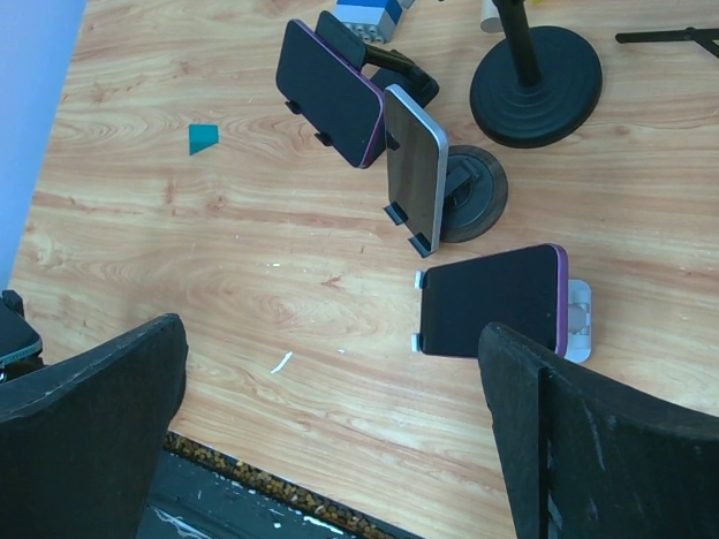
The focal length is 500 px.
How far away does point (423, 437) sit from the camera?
438 millimetres

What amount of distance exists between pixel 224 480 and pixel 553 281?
0.414 metres

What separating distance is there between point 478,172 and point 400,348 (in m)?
0.176

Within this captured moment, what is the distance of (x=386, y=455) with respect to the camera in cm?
45.0

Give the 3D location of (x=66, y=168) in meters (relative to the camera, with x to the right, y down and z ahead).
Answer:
(-0.461, -0.159, 0.763)

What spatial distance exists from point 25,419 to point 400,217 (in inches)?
15.95

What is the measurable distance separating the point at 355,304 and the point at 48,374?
401 mm

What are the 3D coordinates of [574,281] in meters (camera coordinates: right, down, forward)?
(0.173, 0.010, 0.401)

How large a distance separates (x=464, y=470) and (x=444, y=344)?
0.123 metres

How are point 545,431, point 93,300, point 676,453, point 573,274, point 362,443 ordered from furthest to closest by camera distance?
1. point 93,300
2. point 362,443
3. point 573,274
4. point 545,431
5. point 676,453

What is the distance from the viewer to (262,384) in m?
0.525

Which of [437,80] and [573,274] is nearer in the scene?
[573,274]

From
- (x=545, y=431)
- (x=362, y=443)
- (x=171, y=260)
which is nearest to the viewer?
(x=545, y=431)

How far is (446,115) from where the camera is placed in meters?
0.487

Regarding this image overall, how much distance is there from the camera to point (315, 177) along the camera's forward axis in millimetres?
544

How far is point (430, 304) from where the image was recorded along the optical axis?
0.396 m

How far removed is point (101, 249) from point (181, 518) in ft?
1.239

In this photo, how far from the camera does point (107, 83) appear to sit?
0.756 meters

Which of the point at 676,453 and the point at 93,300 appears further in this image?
the point at 93,300

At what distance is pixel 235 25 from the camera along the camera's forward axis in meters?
0.648

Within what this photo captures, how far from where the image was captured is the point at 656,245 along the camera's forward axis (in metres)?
0.386

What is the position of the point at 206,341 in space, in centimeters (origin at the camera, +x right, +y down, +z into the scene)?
(-17.7, 8.3, 57.0)
